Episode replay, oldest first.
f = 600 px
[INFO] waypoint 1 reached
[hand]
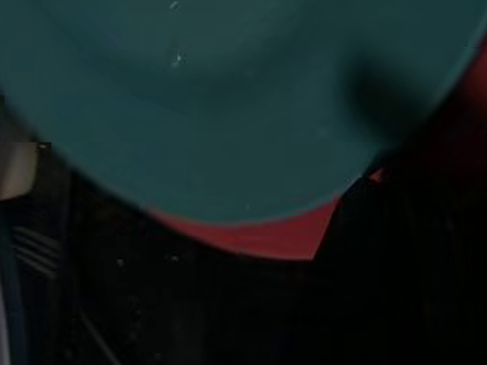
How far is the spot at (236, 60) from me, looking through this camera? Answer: 124 millimetres
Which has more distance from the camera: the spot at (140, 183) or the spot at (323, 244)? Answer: The spot at (140, 183)
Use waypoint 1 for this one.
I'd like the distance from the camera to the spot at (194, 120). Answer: 134 millimetres
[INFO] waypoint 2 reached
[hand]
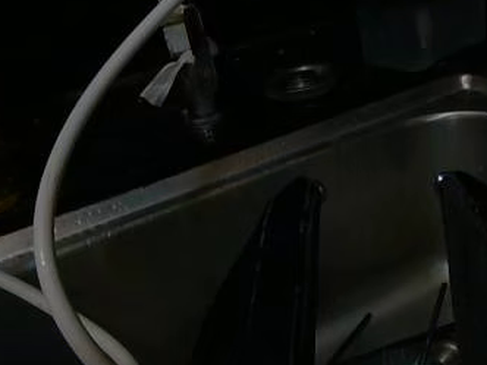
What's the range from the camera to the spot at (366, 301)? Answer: 613 millimetres
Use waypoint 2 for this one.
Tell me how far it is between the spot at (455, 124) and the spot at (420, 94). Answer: 48 millimetres
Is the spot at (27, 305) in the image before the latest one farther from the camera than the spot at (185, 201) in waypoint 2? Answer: No
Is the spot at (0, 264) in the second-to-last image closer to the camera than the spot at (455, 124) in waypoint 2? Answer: Yes
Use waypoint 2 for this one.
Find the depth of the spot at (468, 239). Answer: 89 millimetres
